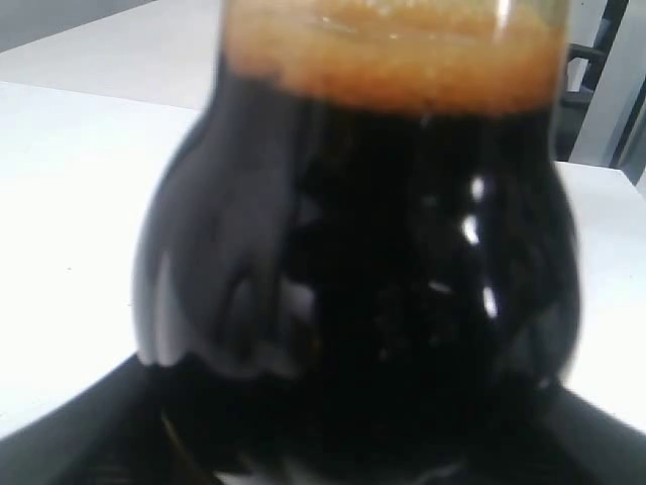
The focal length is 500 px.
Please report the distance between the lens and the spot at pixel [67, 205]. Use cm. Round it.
Roughly 36 cm
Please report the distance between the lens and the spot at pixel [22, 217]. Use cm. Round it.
Roughly 34 cm
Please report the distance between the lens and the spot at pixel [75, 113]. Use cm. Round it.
Roughly 49 cm
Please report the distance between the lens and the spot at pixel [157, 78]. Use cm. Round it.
Roughly 61 cm
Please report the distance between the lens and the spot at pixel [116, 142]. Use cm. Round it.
Roughly 44 cm
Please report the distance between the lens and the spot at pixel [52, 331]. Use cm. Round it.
Roughly 26 cm
